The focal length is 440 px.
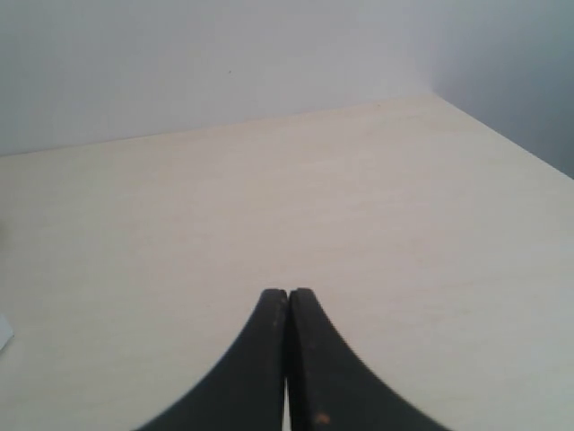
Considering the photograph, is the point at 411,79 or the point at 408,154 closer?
the point at 408,154

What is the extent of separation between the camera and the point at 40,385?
1.010 ft

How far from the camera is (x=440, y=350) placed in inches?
12.44

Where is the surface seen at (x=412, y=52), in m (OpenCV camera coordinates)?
(0.187, -0.217, 0.659)

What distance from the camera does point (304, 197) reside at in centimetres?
48.4

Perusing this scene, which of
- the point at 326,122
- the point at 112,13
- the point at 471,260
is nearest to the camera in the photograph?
the point at 471,260

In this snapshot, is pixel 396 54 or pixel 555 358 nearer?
pixel 555 358

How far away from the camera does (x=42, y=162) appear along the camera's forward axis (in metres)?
0.591

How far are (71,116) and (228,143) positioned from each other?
0.216m

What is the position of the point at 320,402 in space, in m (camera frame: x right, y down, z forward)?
(0.005, 0.031, 0.068)

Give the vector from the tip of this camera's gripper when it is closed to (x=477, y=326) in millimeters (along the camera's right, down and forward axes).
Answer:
(141, 61, 211)

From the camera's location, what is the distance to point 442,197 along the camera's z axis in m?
0.472

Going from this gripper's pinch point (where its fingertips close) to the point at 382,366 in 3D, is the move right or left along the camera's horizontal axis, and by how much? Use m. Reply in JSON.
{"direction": "right", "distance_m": 0.065}

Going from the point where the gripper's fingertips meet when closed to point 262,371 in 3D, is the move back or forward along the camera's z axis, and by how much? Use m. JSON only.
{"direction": "back", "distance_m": 0.043}

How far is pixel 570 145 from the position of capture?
33.02 inches

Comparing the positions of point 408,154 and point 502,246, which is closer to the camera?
point 502,246

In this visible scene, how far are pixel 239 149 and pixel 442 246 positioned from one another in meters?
0.295

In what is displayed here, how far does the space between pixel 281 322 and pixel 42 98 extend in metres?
0.607

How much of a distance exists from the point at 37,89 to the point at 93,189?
172 millimetres

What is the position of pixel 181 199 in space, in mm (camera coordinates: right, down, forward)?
(-117, 1, 496)

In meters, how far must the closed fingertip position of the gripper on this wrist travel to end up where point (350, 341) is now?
0.222

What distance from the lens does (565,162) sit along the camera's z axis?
859 millimetres

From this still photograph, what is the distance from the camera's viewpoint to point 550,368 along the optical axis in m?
0.301

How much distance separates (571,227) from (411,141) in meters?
0.219

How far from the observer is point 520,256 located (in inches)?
15.47

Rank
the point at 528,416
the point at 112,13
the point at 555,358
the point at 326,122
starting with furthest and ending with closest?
the point at 326,122
the point at 112,13
the point at 555,358
the point at 528,416

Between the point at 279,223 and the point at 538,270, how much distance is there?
0.769ft
